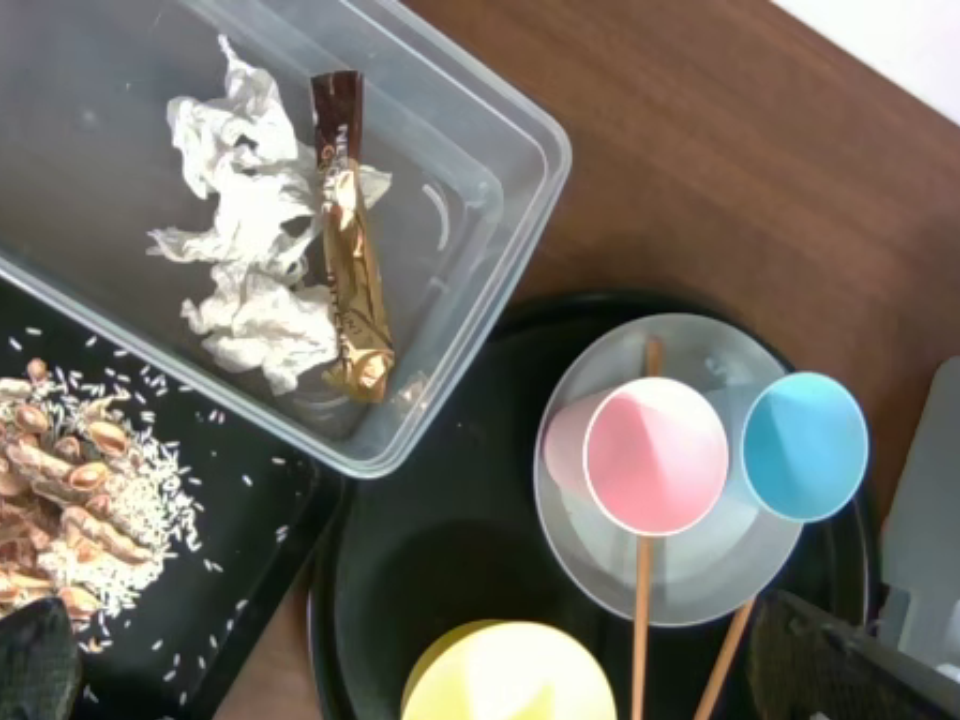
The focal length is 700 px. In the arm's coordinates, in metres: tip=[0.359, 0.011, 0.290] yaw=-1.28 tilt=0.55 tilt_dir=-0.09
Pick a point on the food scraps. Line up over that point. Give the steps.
Food scraps: pixel (11, 504)
Spot straight below the gripper: (298, 477)
Gap right in the image ~ -0.138 m
Gap up in the image ~ -0.012 m
Image right, in the arm's axes = (cos(yaw), sin(yaw)) = (cos(-1.28), sin(-1.28)) = (0.287, -0.958)
Image up, in the arm's axes = (-sin(yaw), cos(yaw)) = (0.958, 0.287)
Move = gap right * image right + gap up * image up = -0.138 * (0.287, -0.958) + (-0.012) * (0.958, 0.287) = (-0.051, 0.129) m
Goal = tip + move = (0.359, 0.011) + (-0.051, 0.129) = (0.308, 0.140) m
Length of the move = sqrt((-0.051)**2 + 0.129**2) = 0.139 m
Already lined up (within 0.02 m)? 0.139 >= 0.02, so no
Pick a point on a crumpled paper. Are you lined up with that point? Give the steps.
Crumpled paper: pixel (236, 322)
Spot straight below the gripper: (298, 477)
Gap right in the image ~ -0.033 m
Gap up in the image ~ 0.079 m
Image right, in the arm's axes = (cos(yaw), sin(yaw)) = (cos(-1.28), sin(-1.28)) = (0.287, -0.958)
Image up, in the arm's axes = (-sin(yaw), cos(yaw)) = (0.958, 0.287)
Move = gap right * image right + gap up * image up = -0.033 * (0.287, -0.958) + 0.079 * (0.958, 0.287) = (0.066, 0.054) m
Goal = tip + move = (0.359, 0.011) + (0.066, 0.054) = (0.425, 0.065) m
Length of the move = sqrt(0.066**2 + 0.054**2) = 0.085 m
Lined up (within 0.02 m)? 0.085 >= 0.02, so no
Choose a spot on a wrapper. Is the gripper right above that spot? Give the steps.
Wrapper: pixel (350, 279)
Spot straight below the gripper: (298, 477)
Gap right in the image ~ 0.023 m
Gap up in the image ~ 0.102 m
Image right, in the arm's axes = (cos(yaw), sin(yaw)) = (cos(-1.28), sin(-1.28)) = (0.287, -0.958)
Image up, in the arm's axes = (-sin(yaw), cos(yaw)) = (0.958, 0.287)
Move = gap right * image right + gap up * image up = 0.023 * (0.287, -0.958) + 0.102 * (0.958, 0.287) = (0.104, 0.007) m
Goal = tip + move = (0.359, 0.011) + (0.104, 0.007) = (0.463, 0.018) m
Length of the move = sqrt(0.104**2 + 0.007**2) = 0.104 m
Lined up (within 0.02 m)? 0.104 >= 0.02, so no
